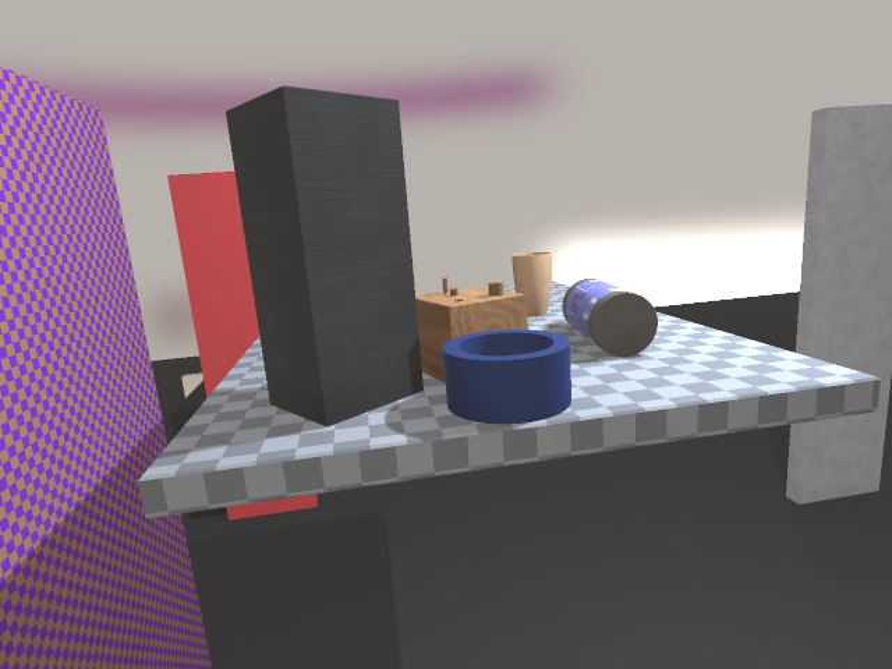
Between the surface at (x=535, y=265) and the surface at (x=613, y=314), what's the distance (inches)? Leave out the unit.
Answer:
9.2
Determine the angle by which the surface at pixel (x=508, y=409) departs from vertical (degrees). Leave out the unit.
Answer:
0
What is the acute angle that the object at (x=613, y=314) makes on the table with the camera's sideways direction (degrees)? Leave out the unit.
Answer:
88
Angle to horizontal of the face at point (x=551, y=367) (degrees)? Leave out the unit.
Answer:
90
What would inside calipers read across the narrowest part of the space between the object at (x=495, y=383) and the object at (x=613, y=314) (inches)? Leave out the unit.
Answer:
3.5
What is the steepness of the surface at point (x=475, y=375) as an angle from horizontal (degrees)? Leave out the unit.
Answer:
90
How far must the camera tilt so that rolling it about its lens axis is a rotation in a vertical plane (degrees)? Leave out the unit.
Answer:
12
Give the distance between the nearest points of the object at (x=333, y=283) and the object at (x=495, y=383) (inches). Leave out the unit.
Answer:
1.2
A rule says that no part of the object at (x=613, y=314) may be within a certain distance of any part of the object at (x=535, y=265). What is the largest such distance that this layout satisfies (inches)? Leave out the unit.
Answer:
2.2
